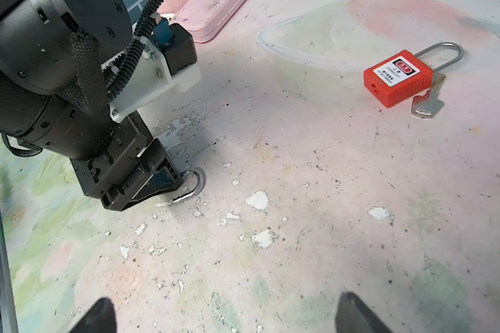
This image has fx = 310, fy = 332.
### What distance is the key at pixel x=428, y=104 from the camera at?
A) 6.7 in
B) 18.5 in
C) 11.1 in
C) 11.1 in

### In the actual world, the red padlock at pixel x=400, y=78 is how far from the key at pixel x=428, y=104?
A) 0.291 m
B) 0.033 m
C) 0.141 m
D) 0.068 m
B) 0.033 m

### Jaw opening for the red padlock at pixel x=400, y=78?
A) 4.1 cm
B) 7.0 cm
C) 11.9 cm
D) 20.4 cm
A) 4.1 cm

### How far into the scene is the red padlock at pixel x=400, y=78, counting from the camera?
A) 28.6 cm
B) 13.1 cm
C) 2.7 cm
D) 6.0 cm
A) 28.6 cm

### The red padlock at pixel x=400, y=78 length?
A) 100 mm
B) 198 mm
A) 100 mm

